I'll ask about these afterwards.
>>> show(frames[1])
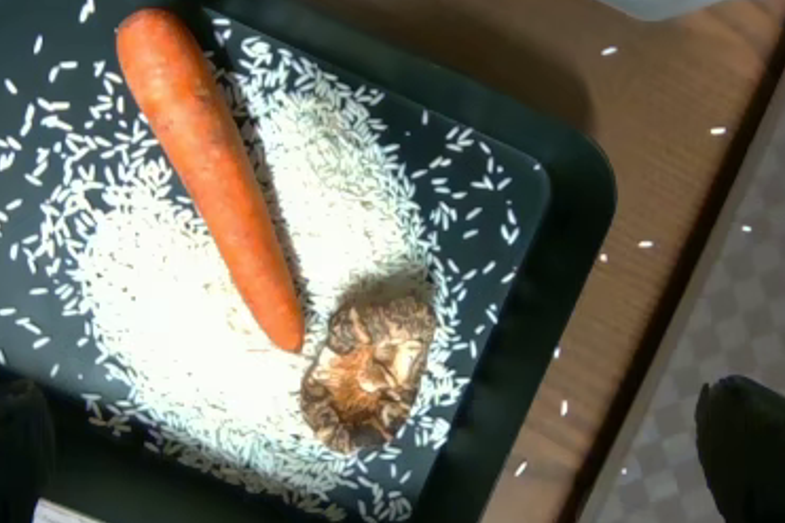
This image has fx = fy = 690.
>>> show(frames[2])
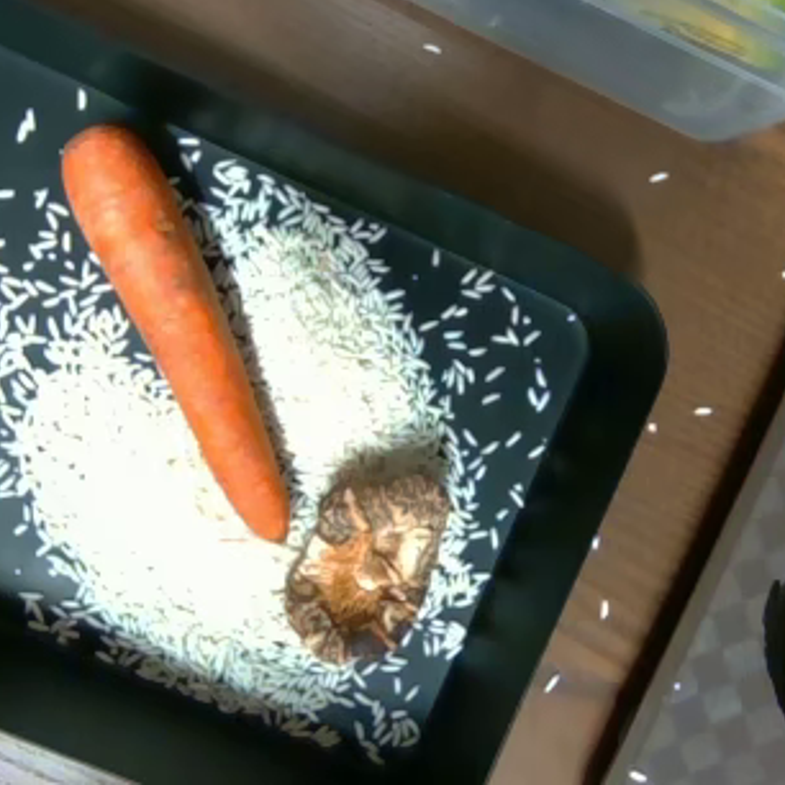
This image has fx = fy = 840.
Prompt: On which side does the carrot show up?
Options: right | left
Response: left

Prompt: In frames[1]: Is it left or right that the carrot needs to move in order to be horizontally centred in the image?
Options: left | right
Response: right

